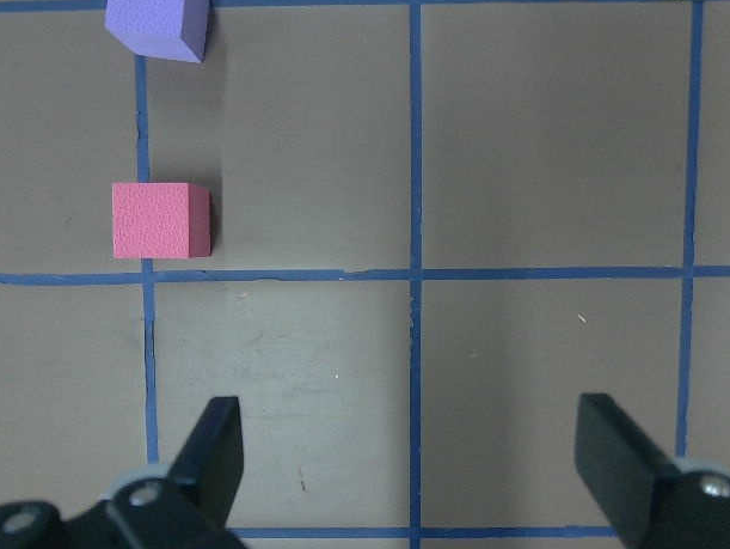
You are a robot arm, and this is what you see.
How far does the camera sit from the purple block near [157, 22]?
About 42.2 centimeters

How far into the scene is the spot at [635, 193], counting from the camera?
About 48.7 centimeters

Depth to the pinkish-red block near [159, 220], please.
About 44.0 centimeters

In this picture, how far from the camera is the spot at [713, 333]?
About 49.5 centimeters

Along the viewing direction, how far away is the spot at [607, 341]?
About 49.8 centimeters

